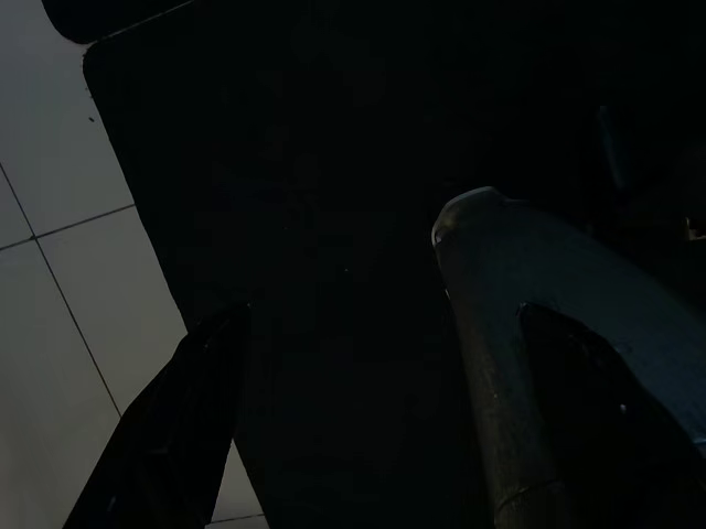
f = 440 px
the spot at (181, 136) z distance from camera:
572 mm
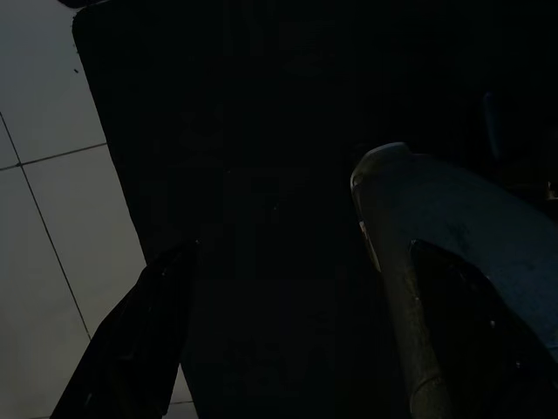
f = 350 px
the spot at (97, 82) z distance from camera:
574 mm
